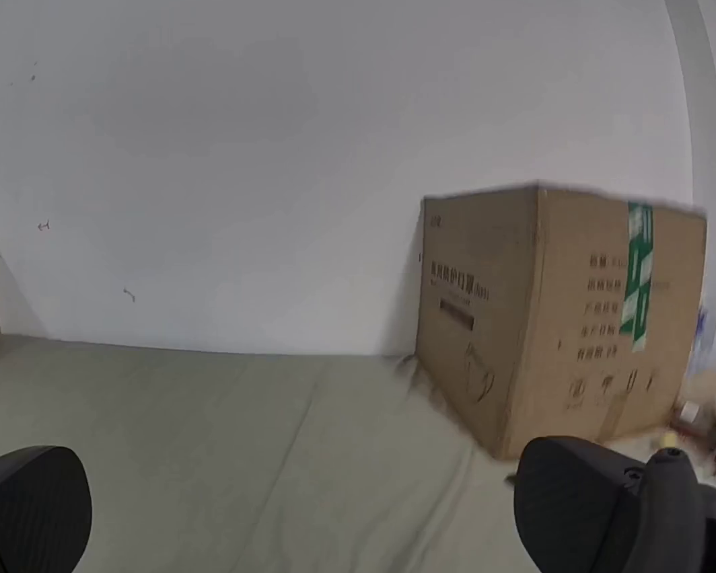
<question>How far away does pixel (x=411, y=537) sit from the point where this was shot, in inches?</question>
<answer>18.3 in</answer>
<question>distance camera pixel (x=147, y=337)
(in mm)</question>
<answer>1093 mm</answer>
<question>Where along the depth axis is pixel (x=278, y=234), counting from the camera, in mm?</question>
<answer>1113 mm</answer>
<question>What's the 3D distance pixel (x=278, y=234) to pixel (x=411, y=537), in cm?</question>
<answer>88.1 cm</answer>
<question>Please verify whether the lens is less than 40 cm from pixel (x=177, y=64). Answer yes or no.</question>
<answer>no</answer>
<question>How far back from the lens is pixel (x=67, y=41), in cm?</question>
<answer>86.3 cm</answer>
